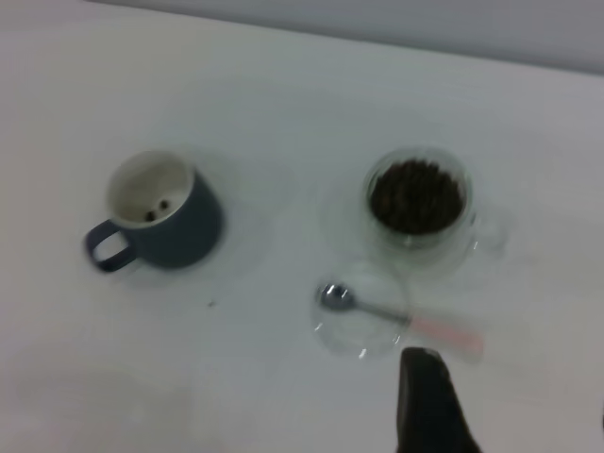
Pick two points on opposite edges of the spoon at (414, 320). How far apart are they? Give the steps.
Physical span ≈ 14.5 cm
Edge pixels: (318, 291), (482, 342)
Apparent span = sqrt((482 - 318)^2 + (342 - 291)^2) = 172 px
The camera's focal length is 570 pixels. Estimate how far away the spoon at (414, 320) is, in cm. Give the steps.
Depth = focal length * physical span / apparent span = 570 * 14.5 / 172 = 48.1 cm
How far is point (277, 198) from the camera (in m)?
0.570
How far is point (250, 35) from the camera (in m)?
0.676
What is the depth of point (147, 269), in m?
0.556
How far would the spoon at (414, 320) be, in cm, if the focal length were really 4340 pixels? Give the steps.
Depth = focal length * physical span / apparent span = 4340 * 14.5 / 172 = 365.9 cm
